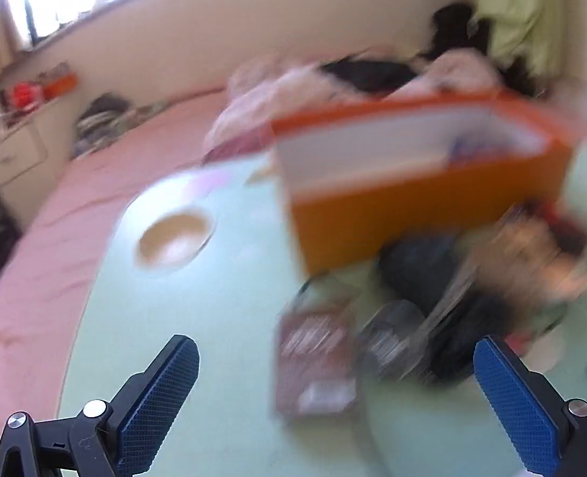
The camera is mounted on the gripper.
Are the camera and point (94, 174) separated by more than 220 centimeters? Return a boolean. false
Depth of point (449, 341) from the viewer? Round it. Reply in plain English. The camera sees point (449, 341) at a depth of 15 centimeters.
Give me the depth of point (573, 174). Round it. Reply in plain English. Point (573, 174) sits 25 centimeters from the camera.
